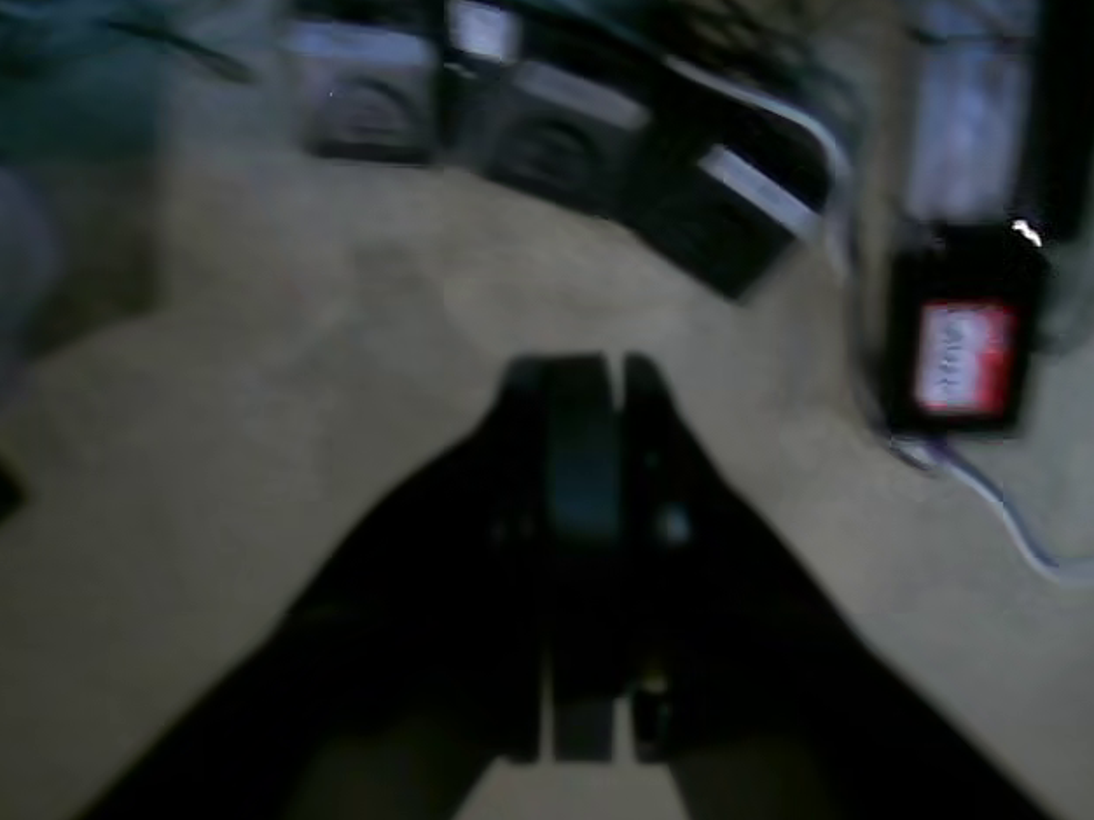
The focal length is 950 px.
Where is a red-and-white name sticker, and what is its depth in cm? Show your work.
Position in the image: (963, 369)
Endpoints: (959, 414), (970, 301)
Apparent size = sqrt((970 - 959)**2 + (414 - 301)**2) = 114 px
Actual size ~ 7.9 cm
Distance from the camera = focal length * actual size / apparent size = 950 * 7.9 / 114 = 65.8 cm
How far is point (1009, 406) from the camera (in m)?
0.65
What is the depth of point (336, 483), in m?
0.75
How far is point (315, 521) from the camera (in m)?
0.77
